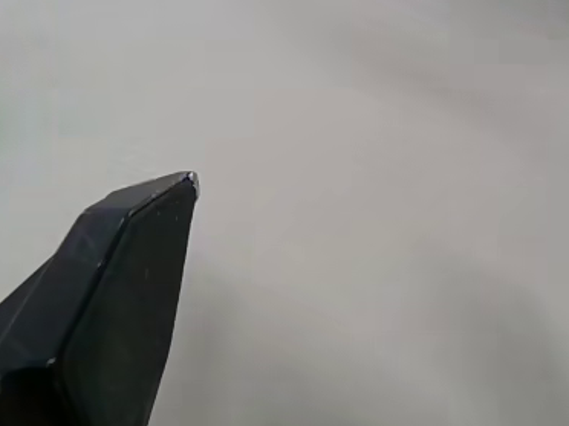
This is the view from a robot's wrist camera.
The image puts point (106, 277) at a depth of 0.070 meters.
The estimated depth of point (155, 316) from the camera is 0.085 meters.
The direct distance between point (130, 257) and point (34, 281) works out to 0.011 meters.
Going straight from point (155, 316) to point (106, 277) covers 0.016 meters.
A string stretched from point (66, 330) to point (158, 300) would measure 0.022 meters.
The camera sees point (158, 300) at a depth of 0.085 meters.
